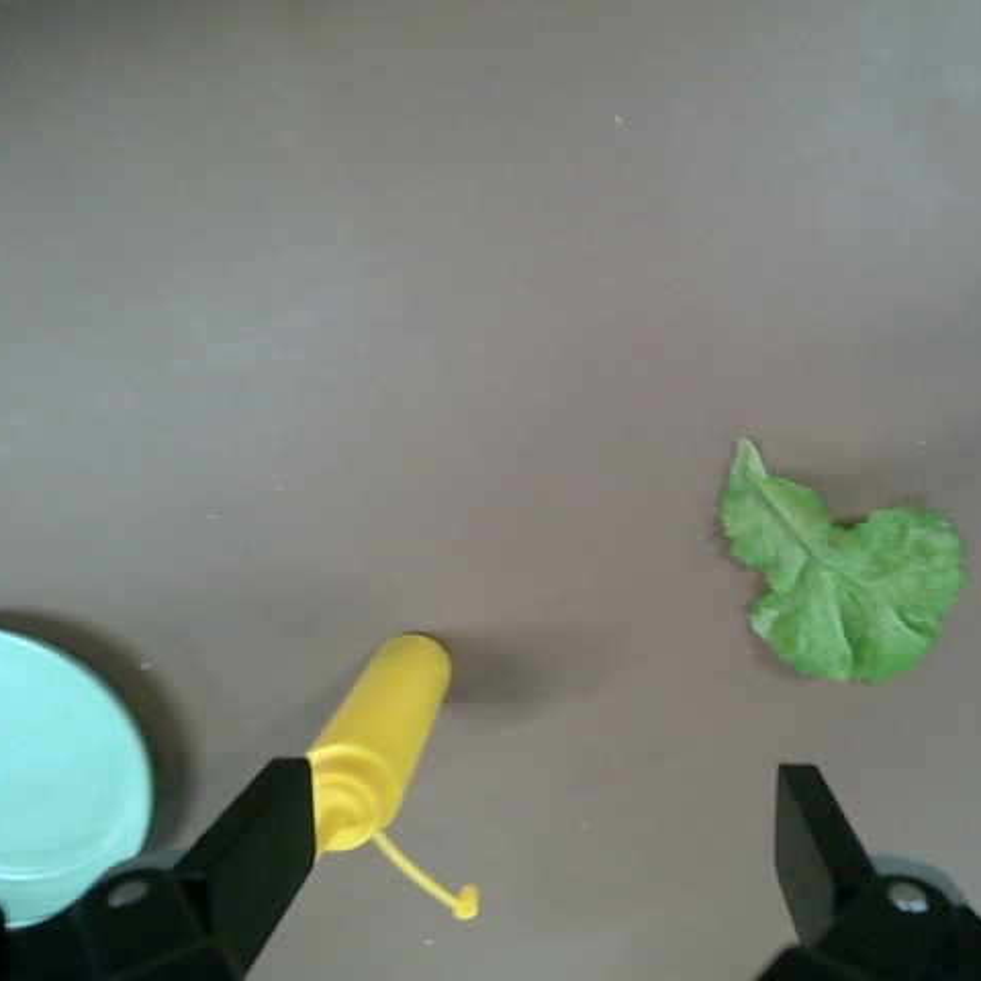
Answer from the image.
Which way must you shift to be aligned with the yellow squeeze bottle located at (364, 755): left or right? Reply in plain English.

With respect to the fingers, the yellow squeeze bottle located at (364, 755) is located on the left.

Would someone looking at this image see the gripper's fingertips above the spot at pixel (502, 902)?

Yes.

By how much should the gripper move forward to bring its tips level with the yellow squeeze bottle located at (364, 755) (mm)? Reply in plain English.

In the pointing direction, the distance still to close between the jaws and the yellow squeeze bottle located at (364, 755) is 171 mm.

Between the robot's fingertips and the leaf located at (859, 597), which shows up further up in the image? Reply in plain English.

The leaf located at (859, 597) is further up in the image.

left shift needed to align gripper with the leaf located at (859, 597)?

no

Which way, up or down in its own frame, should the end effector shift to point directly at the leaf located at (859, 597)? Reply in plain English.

In the gripper frame, the vertical direction toward the leaf located at (859, 597) is down.

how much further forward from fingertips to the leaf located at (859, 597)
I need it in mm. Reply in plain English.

Only counting the approach direction, the leaf located at (859, 597) is forward of the fingertip plane by 293 mm.

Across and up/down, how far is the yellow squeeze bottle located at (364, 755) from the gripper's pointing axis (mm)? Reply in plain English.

Aligning the claw with the yellow squeeze bottle located at (364, 755) in gripper coordinates takes 91 mm left and 74 mm down.

